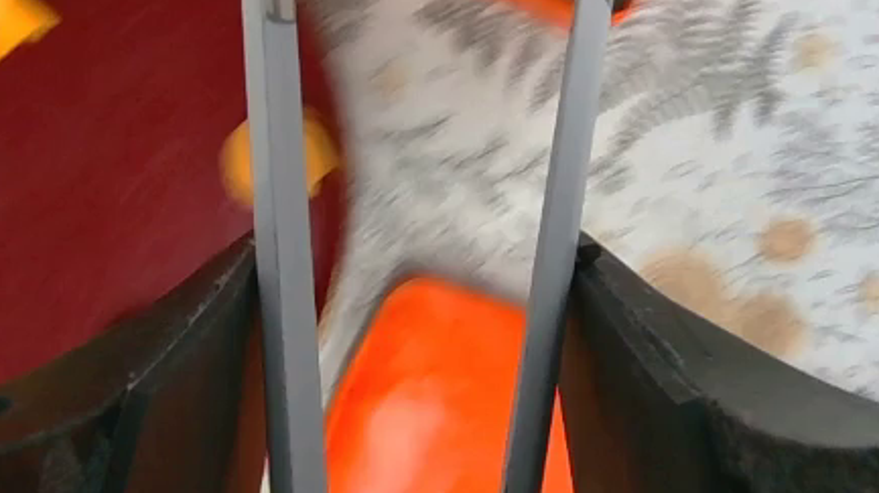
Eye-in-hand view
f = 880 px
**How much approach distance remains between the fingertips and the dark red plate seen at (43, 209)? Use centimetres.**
~12.5 centimetres.

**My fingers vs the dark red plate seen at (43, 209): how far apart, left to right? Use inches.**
6.1 inches left.

